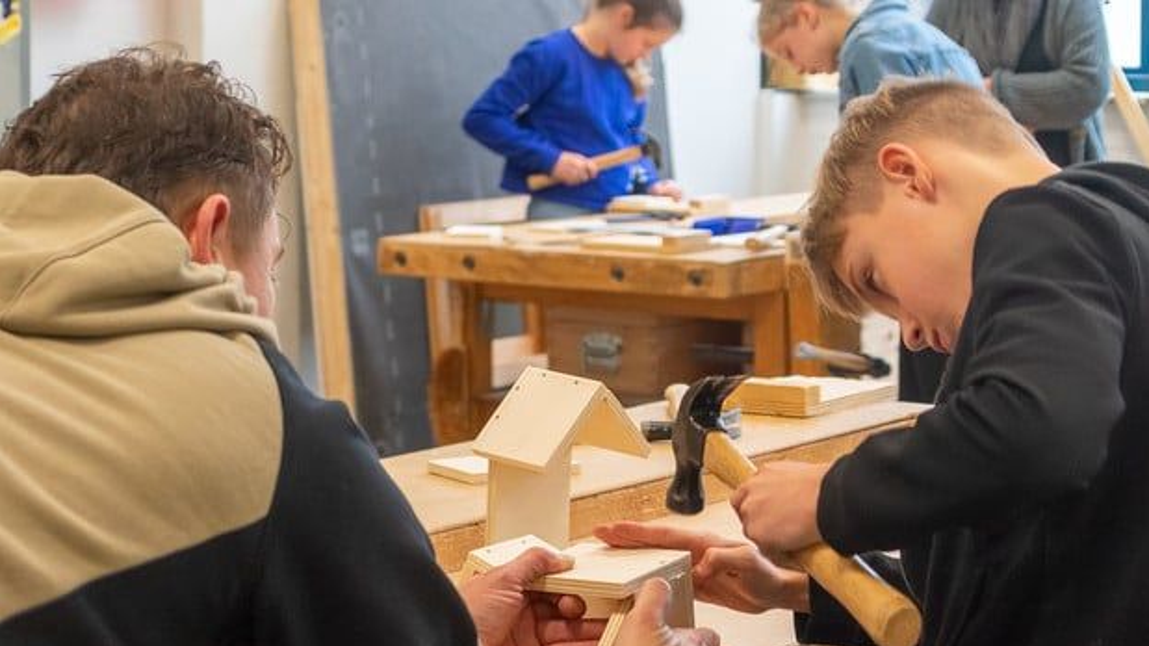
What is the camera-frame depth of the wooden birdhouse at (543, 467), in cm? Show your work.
Opposite edges: (617, 398), (486, 541)
Physical span across the line of sight ≈ 23.7 cm
Apparent span = √((617 - 486)² + (541 - 398)²) = 194 px
Focal length ≈ 1980 px
Depth = focal length · physical span / apparent span = 1980 · 23.7 / 194 = 241.9 cm
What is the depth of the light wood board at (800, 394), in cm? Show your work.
Opposite edges: (728, 397), (895, 396)
Physical span across the line of sight ≈ 28.3 cm
Apparent span = √((895 - 728)² + (397 - 396)²) = 167 px
Depth = focal length · physical span / apparent span = 1980 · 28.3 / 167 = 335.5 cm
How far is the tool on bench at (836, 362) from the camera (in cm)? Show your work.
Opposite edges: (793, 351), (891, 372)
Physical span across the line of sight ≈ 25.2 cm
Apparent span = √((891 - 793)² + (372 - 351)²) = 100 px
Depth = focal length · physical span / apparent span = 1980 · 25.2 / 100 = 499.0 cm
